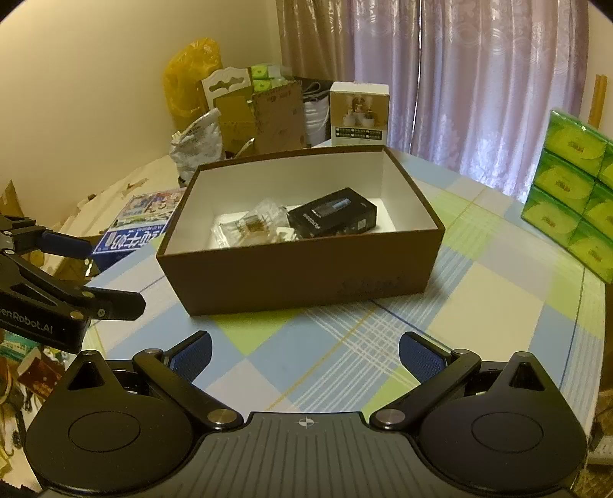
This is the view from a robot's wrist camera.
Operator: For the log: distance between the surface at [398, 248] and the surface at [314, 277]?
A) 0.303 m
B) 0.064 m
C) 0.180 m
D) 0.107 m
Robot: D)
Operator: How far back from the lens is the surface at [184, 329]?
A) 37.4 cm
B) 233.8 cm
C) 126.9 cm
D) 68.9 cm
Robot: A)
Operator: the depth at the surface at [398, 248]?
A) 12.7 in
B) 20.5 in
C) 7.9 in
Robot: A)
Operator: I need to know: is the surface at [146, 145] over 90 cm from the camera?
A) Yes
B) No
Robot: A)
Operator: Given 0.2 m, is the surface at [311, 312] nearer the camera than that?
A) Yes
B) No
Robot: B)
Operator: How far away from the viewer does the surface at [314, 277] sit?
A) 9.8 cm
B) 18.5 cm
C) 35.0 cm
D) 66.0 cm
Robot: C)
